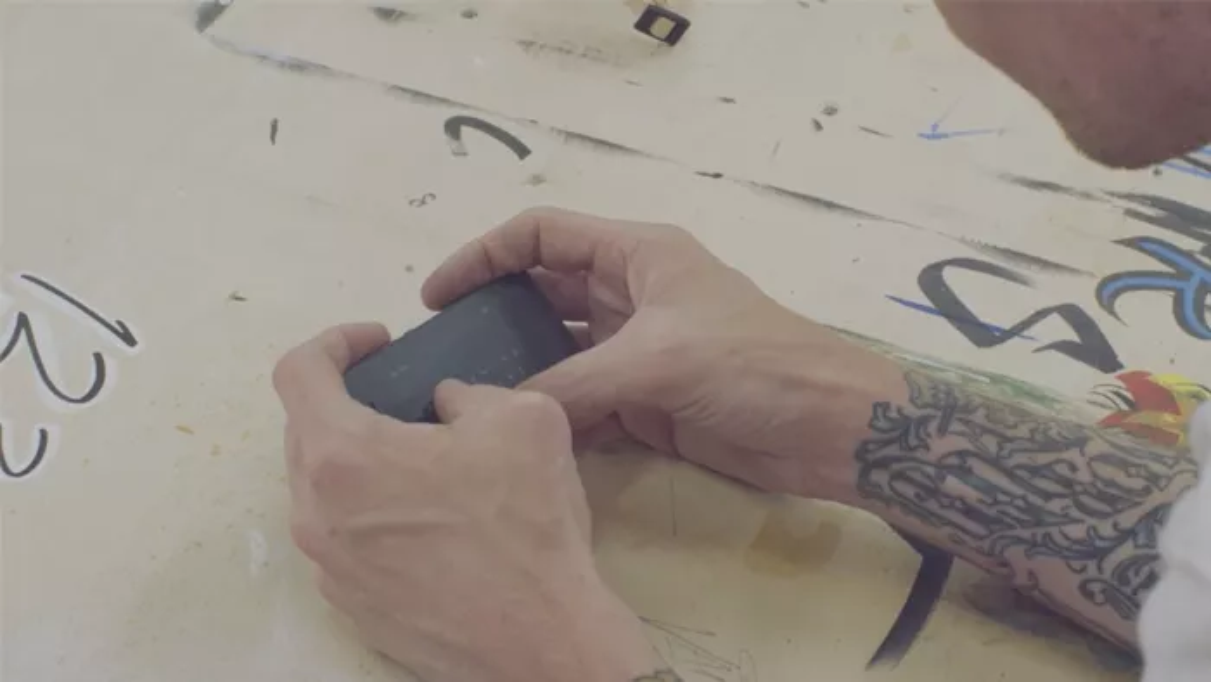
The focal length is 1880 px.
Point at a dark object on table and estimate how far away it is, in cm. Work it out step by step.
Pixel: (464, 350)
Edge pixels: (352, 395), (554, 314)
Size in pixels = sqrt((554 - 352)^2 + (395 - 314)^2) = 218 px
True size: about 8.5 cm
Distance = focal length * true size / size in pixels = 1880 * 8.5 / 218 = 73.3 cm
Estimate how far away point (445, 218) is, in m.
0.854
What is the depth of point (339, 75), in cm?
91.0
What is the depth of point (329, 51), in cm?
92.2
